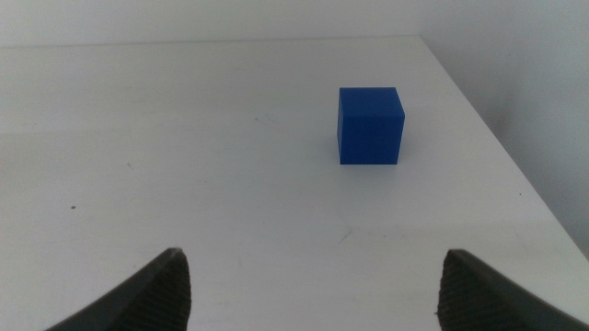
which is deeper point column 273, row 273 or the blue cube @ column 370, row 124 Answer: The blue cube @ column 370, row 124 is more distant.
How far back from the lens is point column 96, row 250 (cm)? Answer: 29.8 centimeters or so.
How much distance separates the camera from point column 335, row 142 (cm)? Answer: About 39.9 centimeters.
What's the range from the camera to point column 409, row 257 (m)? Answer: Around 0.288 meters.
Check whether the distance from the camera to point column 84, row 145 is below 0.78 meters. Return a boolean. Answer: true
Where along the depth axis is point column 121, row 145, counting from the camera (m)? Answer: Depth: 0.399 meters.
